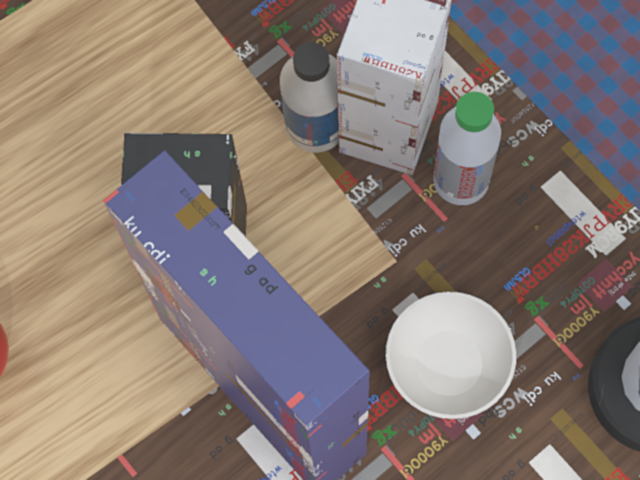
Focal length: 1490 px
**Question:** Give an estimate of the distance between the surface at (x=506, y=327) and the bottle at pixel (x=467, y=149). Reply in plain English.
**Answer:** I'd say 0.16 m.

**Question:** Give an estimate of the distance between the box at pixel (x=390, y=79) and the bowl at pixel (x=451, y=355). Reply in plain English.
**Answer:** I'd say 0.26 m.

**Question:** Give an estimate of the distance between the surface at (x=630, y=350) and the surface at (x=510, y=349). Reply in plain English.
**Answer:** I'd say 0.10 m.

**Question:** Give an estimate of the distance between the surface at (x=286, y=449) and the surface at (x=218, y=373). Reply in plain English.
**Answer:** I'd say 0.08 m.

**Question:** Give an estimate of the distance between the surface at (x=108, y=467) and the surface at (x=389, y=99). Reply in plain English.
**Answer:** I'd say 0.39 m.

